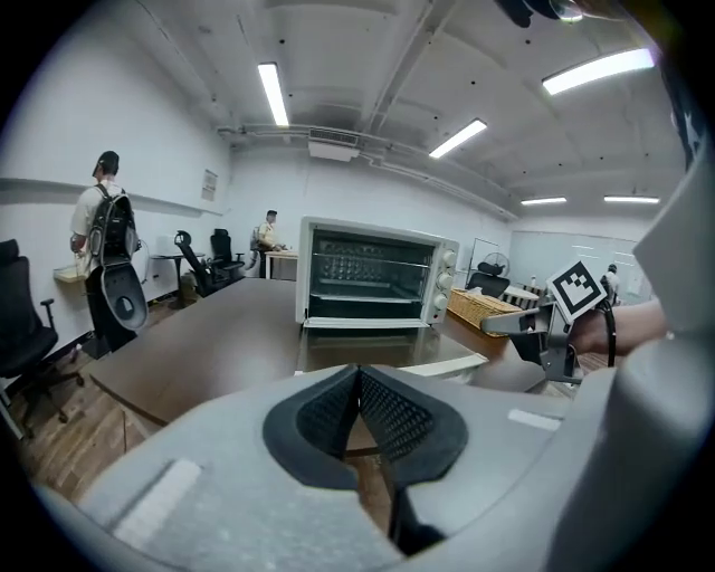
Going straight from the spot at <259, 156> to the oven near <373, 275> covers 429 centimetres.
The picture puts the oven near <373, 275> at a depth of 64 centimetres.
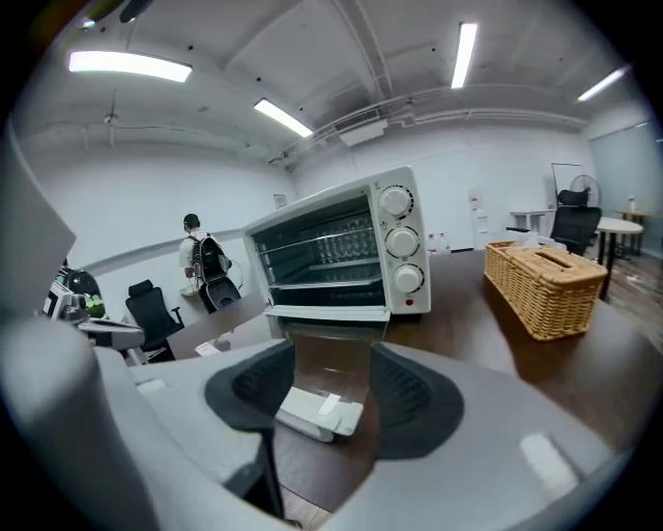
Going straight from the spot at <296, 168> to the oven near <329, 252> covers 449 centimetres.
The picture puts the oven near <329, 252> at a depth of 56 centimetres.
